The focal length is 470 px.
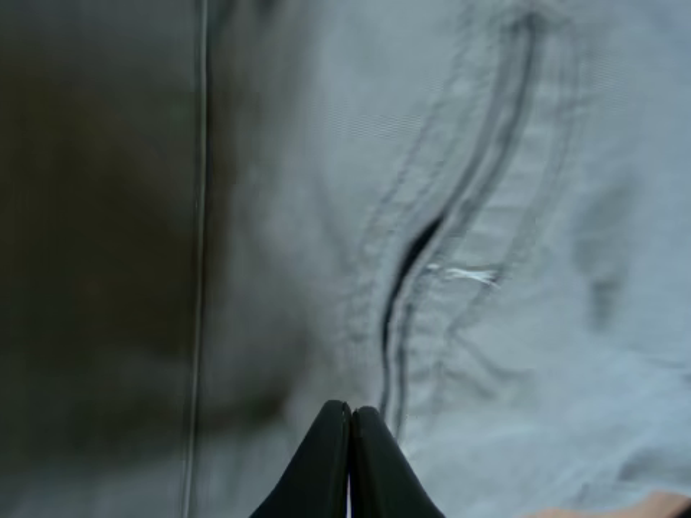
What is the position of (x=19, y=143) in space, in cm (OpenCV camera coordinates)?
(-6.6, -2.4, 9.5)

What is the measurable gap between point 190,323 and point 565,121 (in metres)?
0.136

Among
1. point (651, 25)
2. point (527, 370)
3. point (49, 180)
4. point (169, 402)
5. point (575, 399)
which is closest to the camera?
point (49, 180)

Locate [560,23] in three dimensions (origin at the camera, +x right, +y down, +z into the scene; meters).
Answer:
(0.066, -0.072, 0.142)

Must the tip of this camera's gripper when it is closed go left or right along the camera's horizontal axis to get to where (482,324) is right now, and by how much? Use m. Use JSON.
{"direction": "right", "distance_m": 0.050}

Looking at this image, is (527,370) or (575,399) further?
(575,399)

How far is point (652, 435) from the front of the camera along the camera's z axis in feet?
0.864

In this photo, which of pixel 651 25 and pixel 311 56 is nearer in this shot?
pixel 311 56

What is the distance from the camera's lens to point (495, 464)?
0.207 m

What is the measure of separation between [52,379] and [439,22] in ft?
0.440

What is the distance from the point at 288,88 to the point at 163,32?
0.030m

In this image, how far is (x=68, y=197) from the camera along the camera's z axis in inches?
3.99

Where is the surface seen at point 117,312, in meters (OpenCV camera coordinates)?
(-0.055, 0.013, 0.113)

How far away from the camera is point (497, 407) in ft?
0.630

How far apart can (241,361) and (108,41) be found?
0.085 metres

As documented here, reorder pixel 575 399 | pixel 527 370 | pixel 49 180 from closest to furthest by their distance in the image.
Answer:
pixel 49 180, pixel 527 370, pixel 575 399

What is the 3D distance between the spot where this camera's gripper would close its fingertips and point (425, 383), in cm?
7.8

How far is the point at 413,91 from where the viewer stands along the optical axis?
13.3 centimetres

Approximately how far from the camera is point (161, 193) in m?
0.108

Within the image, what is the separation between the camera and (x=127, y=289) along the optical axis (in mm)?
112

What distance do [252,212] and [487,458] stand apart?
155mm

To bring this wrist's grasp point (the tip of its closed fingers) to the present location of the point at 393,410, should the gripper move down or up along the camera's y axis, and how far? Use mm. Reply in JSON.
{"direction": "down", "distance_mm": 20}

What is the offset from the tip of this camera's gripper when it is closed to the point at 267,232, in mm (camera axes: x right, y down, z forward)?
(-21, -41, 29)

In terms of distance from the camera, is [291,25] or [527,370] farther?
[527,370]

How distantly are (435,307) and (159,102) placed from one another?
0.342ft

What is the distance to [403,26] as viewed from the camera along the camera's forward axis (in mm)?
123

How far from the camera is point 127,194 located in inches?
4.15
